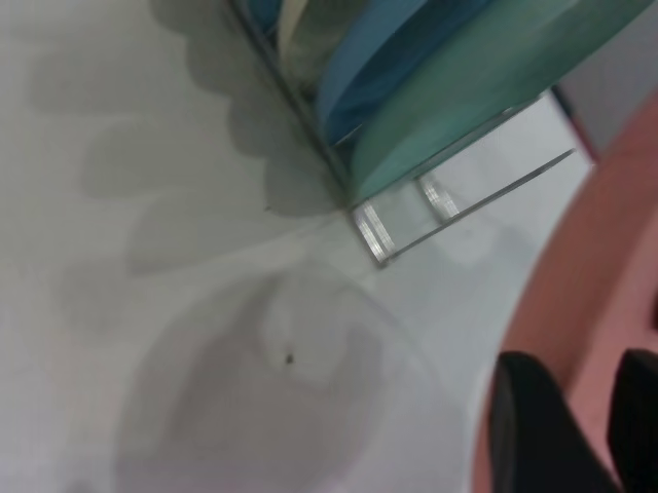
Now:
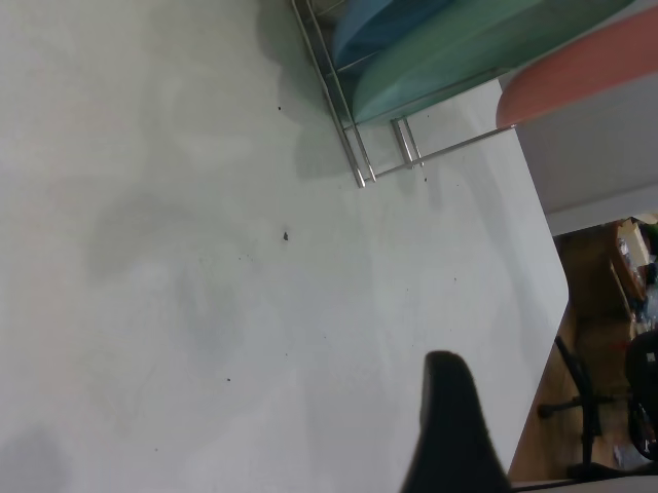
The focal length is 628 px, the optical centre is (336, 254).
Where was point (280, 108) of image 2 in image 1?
[270, 208]
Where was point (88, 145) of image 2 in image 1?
[18, 323]
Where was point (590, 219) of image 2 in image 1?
out of view
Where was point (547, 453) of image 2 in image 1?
out of view
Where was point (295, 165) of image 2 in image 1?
[295, 268]
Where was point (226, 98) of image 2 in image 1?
[197, 215]
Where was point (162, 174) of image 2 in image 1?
[119, 329]
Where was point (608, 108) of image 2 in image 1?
out of view
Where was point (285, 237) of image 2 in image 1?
[289, 360]
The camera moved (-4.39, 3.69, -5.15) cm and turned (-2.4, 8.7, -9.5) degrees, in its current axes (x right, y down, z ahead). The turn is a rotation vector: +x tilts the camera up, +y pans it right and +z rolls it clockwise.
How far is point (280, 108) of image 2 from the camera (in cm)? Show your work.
Same point in image 1: (270, 208)
Lens distortion: small
Without the rotation = (270, 208) rotated by (2.4, -8.7, 9.5) degrees = (182, 161)
Parallax in x = 182 − 280 = -98 px
Pixels from centre = 182 − 336 = -154 px
Depth = (focal length × move right − pixels from centre × move ahead) ÷ parallax = (628 × (-4.39) − (-154) × (-5.15)) ÷ (-98) = (-2756.92 − 793.1) ÷ (-98) = -3550.02 ÷ (-98) = 36.2 cm
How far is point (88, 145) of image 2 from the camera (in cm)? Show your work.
Same point in image 1: (18, 323)
Lens distortion: small
Without the rotation = (18, 323) rotated by (2.4, -8.7, 9.5) degrees = (-117, 235)
Parallax in x = -117 − 88 = -205 px
Pixels from centre = -117 − 336 = -453 px
Depth = (focal length × move right − pixels from centre × move ahead) ÷ parallax = (628 × (-4.39) − (-453) × (-5.15)) ÷ (-205) = (-2756.92 − 2332.95) ÷ (-205) = -5089.87 ÷ (-205) = 24.8 cm
